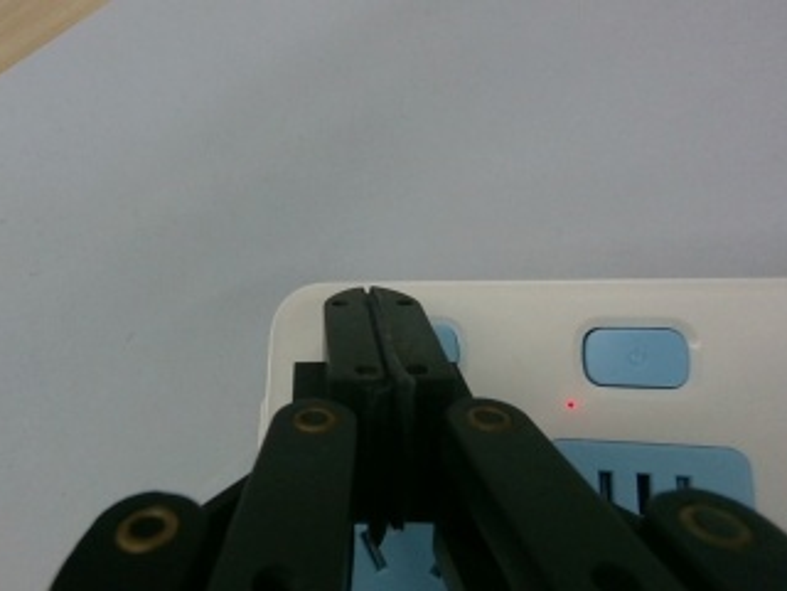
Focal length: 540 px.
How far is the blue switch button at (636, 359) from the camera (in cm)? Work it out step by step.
Real size ≈ 1.1 cm
Edge pixels: (636, 328), (636, 387)
Apparent size = 387 − 328 = 59 px
Depth = focal length × real size ÷ apparent size = 540 × 1.1 ÷ 59 = 10.1 cm
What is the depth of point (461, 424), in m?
0.071
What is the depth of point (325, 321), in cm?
9.3
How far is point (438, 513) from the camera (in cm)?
7.8
